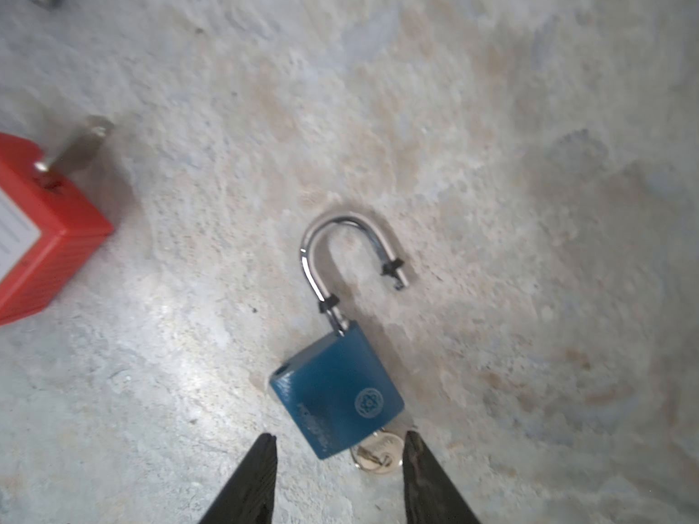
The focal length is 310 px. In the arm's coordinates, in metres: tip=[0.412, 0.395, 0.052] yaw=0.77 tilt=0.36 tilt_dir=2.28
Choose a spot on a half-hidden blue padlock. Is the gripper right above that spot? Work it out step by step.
Half-hidden blue padlock: at (333, 385)
Spot straight below the gripper: (326, 423)
Gap right in the picture ~ 0.002 m
Gap up in the picture ~ 0.013 m
Picture right, in the arm's axes = (cos(yaw), sin(yaw)) = (cos(0.77), sin(0.77)) = (0.718, 0.696)
Picture up, in the arm's axes = (-sin(yaw), cos(yaw)) = (-0.696, 0.718)
Move = gap right * picture right + gap up * picture up = 0.002 * (0.718, 0.696) + 0.013 * (-0.696, 0.718) = (-0.008, 0.011) m
Goal = tip + move = (0.412, 0.395) + (-0.008, 0.011) = (0.404, 0.406) m
Distance to move = sqrt((-0.008)**2 + 0.011**2) = 0.014 m
Lined up (within 0.02 m)? 0.014 < 0.02, so yes
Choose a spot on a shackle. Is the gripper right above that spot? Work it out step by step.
Shackle: at (333, 218)
Spot straight below the gripper: (326, 423)
Gap right in the picture ~ 0.003 m
Gap up in the picture ~ 0.067 m
Picture right, in the arm's axes = (cos(yaw), sin(yaw)) = (cos(0.77), sin(0.77)) = (0.718, 0.696)
Picture up, in the arm's axes = (-sin(yaw), cos(yaw)) = (-0.696, 0.718)
Move = gap right * picture right + gap up * picture up = 0.003 * (0.718, 0.696) + 0.067 * (-0.696, 0.718) = (-0.044, 0.050) m
Goal = tip + move = (0.412, 0.395) + (-0.044, 0.050) = (0.368, 0.445) m
Distance to move = sqrt((-0.044)**2 + 0.050**2) = 0.067 m
Lined up (within 0.02 m)? 0.067 >= 0.02, so no
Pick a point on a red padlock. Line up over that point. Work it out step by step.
Red padlock: at (8, 228)
Spot straight below the gripper: (326, 423)
Gap right in the picture ~ -0.096 m
Gap up in the picture ~ 0.065 m
Picture right, in the arm's axes = (cos(yaw), sin(yaw)) = (cos(0.77), sin(0.77)) = (0.718, 0.696)
Picture up, in the arm's axes = (-sin(yaw), cos(yaw)) = (-0.696, 0.718)
Move = gap right * picture right + gap up * picture up = -0.096 * (0.718, 0.696) + 0.065 * (-0.696, 0.718) = (-0.114, -0.020) m
Goal = tip + move = (0.412, 0.395) + (-0.114, -0.020) = (0.298, 0.375) m
Distance to move = sqrt((-0.114)**2 + (-0.020)**2) = 0.116 m
Lined up before the move (within 0.02 m)? 0.116 >= 0.02, so no
